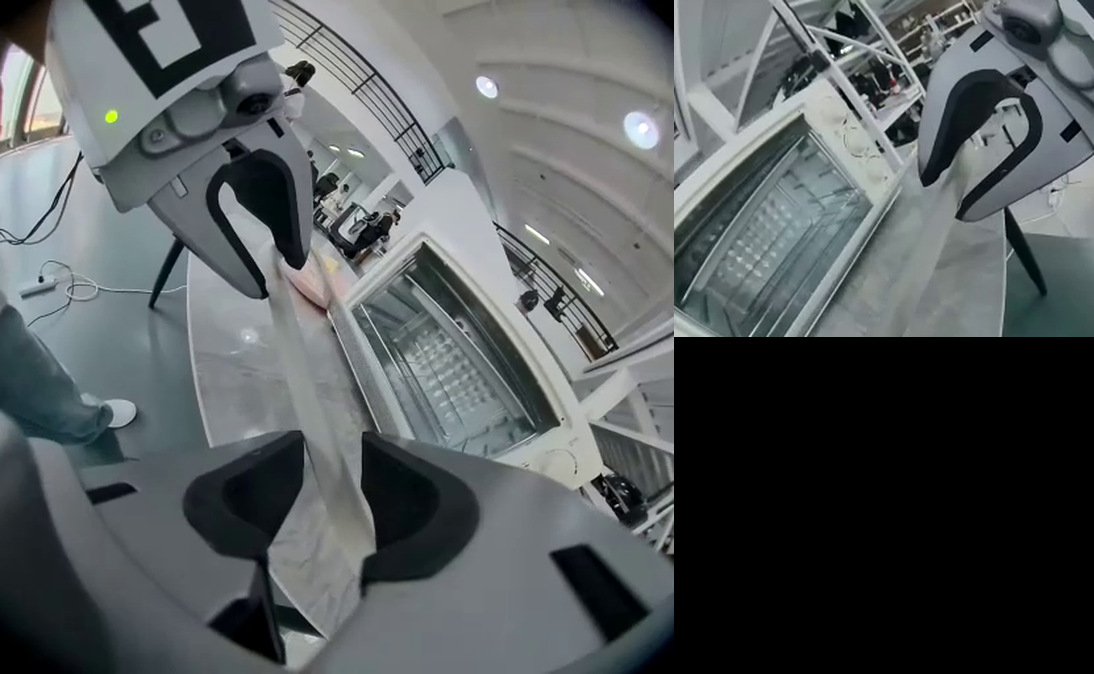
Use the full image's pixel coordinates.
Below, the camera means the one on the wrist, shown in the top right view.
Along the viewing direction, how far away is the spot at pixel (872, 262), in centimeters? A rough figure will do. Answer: 32 cm
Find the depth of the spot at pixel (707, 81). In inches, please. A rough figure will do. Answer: 102 in
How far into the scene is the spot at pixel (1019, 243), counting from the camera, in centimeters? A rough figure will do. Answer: 58 cm
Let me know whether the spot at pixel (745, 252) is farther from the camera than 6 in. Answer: yes
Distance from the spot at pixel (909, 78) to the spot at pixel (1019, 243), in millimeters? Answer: 1288 mm
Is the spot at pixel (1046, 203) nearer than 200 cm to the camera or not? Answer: yes
